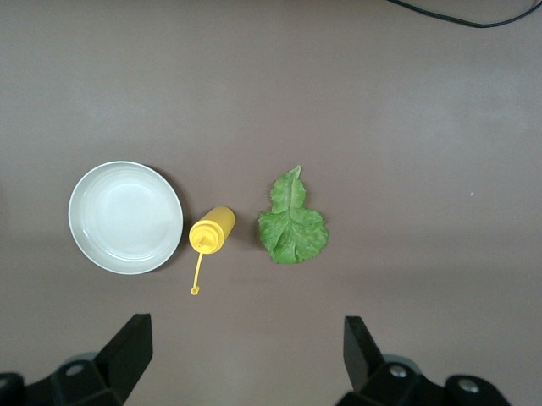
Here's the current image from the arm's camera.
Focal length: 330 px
nearest to gripper (the green lettuce leaf | the yellow squeeze bottle):
The yellow squeeze bottle.
